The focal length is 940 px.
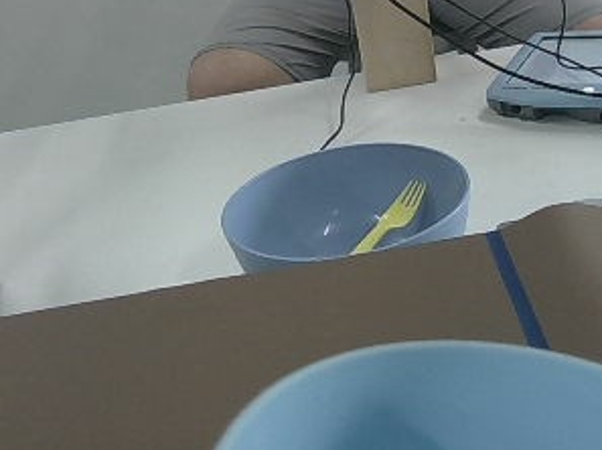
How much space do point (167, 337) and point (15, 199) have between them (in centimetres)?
56.8

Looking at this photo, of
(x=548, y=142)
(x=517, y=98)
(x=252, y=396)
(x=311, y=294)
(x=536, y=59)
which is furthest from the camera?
(x=536, y=59)

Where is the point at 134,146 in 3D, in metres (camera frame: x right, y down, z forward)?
(-0.203, -0.097, 1.182)

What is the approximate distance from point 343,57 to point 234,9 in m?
0.19

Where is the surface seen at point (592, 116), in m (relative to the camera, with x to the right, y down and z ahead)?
(0.314, -0.116, 0.988)

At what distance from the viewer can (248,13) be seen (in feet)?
4.61

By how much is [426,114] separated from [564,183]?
0.842 ft

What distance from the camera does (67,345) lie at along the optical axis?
0.61 metres

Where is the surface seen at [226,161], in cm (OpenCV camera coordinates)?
(-8.5, -7.4, 109.1)

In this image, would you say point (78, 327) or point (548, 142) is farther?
point (548, 142)

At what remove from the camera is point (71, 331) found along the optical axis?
62.3 centimetres

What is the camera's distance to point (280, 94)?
126.0cm

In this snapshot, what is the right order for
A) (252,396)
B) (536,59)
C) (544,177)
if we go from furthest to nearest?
1. (536,59)
2. (544,177)
3. (252,396)

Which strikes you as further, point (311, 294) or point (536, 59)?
point (536, 59)

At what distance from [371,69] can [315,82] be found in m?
0.11

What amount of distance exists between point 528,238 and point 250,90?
770 mm

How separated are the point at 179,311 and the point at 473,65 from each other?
28.47 inches

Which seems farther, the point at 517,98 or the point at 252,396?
the point at 517,98

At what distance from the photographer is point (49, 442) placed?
52.8 centimetres

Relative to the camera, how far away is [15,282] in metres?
0.92

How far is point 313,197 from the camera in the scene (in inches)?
31.72

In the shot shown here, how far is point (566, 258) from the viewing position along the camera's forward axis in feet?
1.90

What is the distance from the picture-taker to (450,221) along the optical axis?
67.5 centimetres
